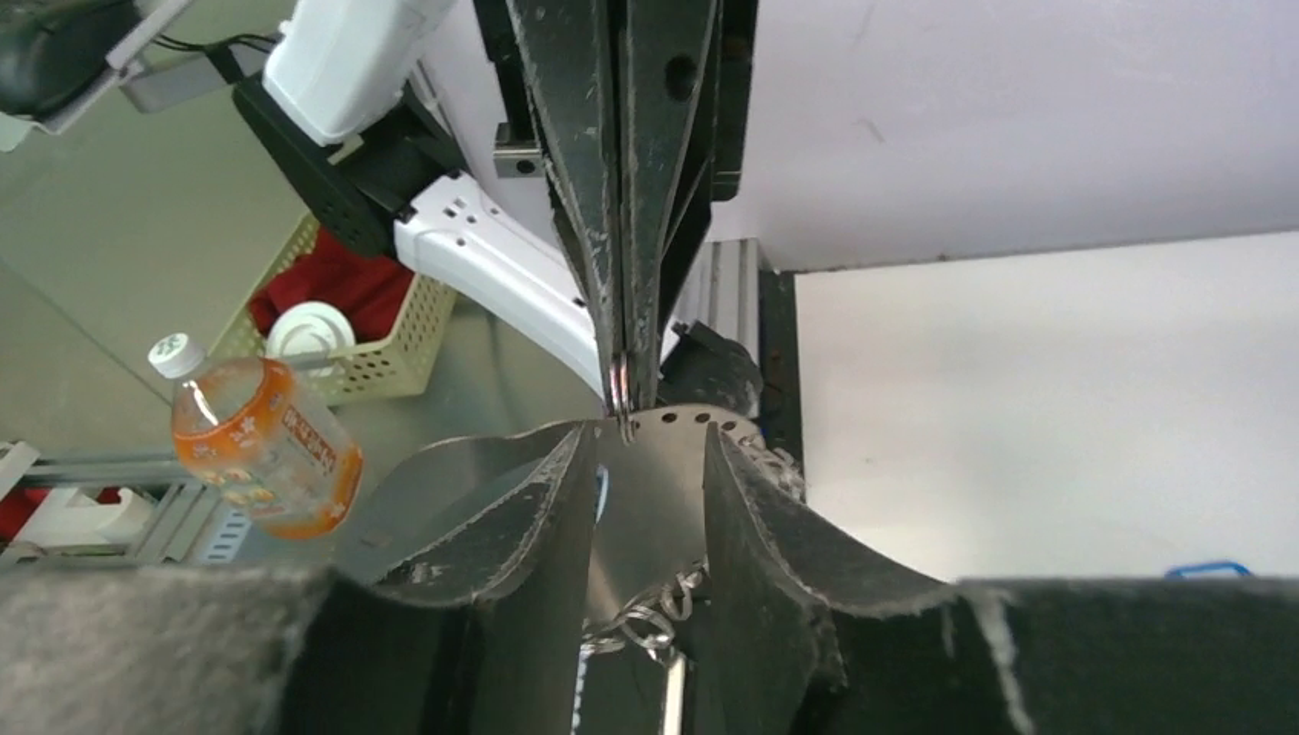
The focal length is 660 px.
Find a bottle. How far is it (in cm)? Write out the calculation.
Location: (264, 443)
Edges: (206, 485), (293, 378)
Apparent size = sqrt((293 - 206)**2 + (485 - 378)**2) = 138 px
True size ~ 10.0 cm
Depth = focal length * true size / apparent size = 660 * 10.0 / 138 = 47.8 cm
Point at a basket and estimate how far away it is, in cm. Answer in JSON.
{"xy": [380, 368], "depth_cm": 63.6}
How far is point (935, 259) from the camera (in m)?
0.72
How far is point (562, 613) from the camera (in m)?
0.09
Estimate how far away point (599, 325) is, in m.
0.16
